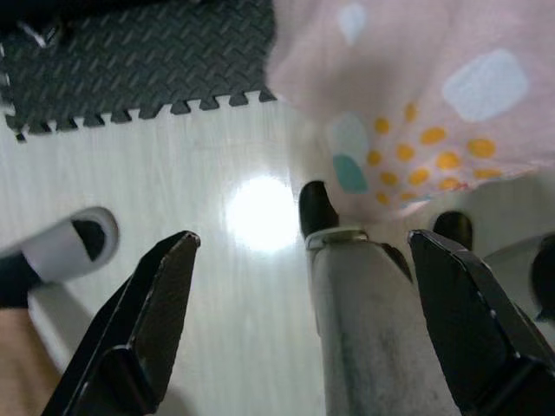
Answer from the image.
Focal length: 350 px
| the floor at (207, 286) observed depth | 68.2 cm. |
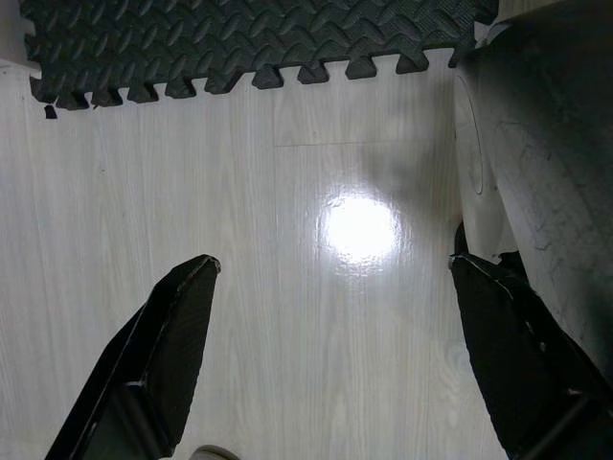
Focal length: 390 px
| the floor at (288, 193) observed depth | 50.5 cm. |
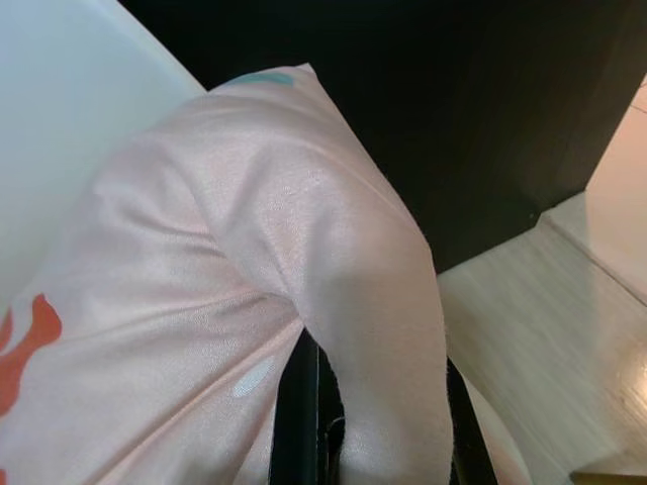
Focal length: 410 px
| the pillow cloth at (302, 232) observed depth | 8.3 cm. |
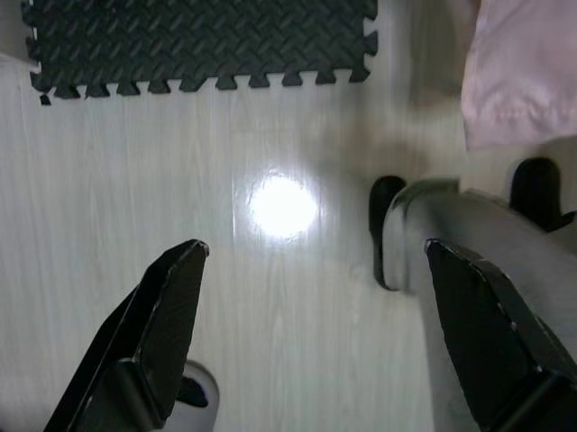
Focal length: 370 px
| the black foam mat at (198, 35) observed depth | 57.4 cm. |
